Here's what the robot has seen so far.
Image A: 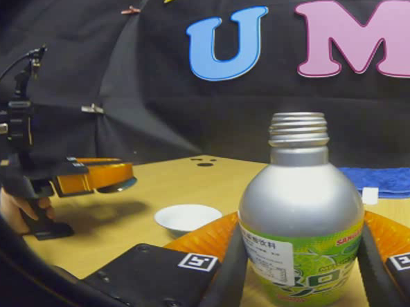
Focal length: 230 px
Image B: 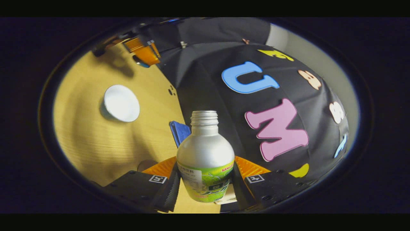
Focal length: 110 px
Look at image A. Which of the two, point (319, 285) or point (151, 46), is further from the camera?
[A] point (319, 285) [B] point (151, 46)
[B]
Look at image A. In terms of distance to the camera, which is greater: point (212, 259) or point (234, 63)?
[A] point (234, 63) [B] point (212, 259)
[A]
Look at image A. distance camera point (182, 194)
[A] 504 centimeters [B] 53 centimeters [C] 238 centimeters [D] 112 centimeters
[B]
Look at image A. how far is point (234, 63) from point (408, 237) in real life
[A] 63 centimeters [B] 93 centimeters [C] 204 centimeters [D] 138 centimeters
[A]
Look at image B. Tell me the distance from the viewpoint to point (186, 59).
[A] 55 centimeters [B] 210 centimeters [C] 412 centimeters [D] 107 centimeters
[A]
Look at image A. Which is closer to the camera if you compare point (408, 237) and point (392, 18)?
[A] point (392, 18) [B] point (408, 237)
[B]
